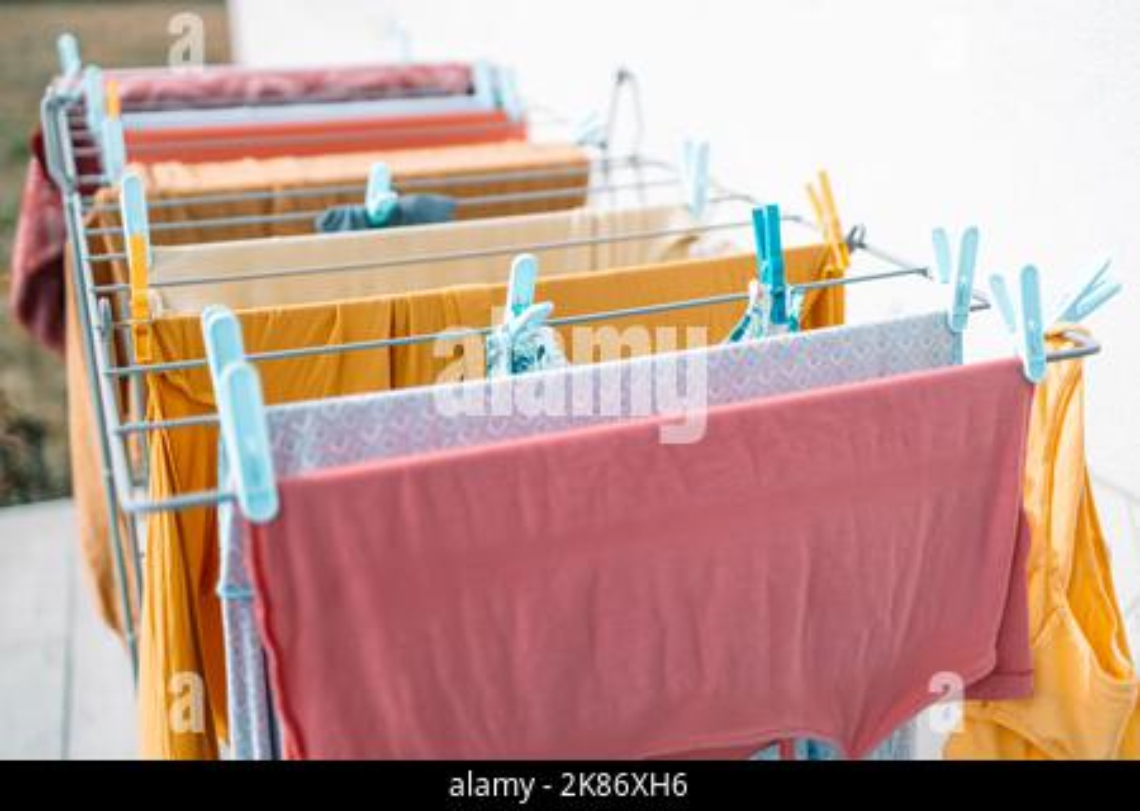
Prompt: How far does the point at (267, 198) lie from the point of view of this shot in cm?
Response: 133.6

Prompt: How far does the yellow fabric at pixel (353, 373) lie from the point of view of this shot in cm?
Response: 107.2

Prompt: How far does the point at (1108, 201) lie from the point of view of this shot in cm?
Response: 105.9

Prompt: How far does the point at (842, 579) lie from the point of view of this shot in cm?
Response: 94.6

Prompt: How far does the point at (849, 528) lie from the point of view of this shot in cm?
Response: 93.5

